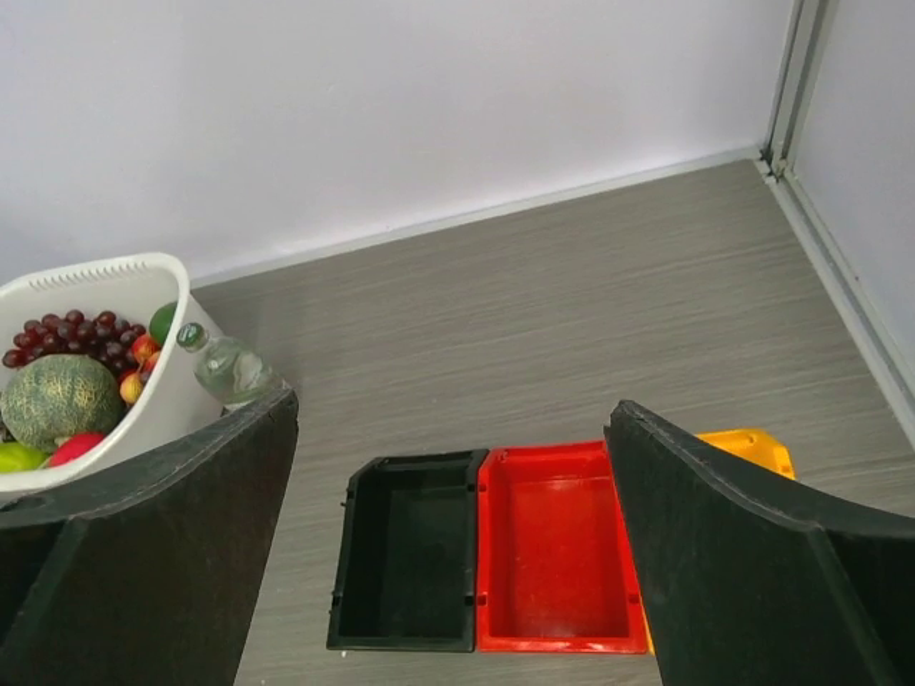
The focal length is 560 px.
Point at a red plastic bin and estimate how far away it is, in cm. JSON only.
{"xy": [558, 585], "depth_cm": 48.2}
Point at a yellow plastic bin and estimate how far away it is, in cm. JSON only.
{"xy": [754, 446], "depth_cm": 45.6}
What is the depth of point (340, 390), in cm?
66.3
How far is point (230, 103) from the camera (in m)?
0.647
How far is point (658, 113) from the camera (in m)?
0.680
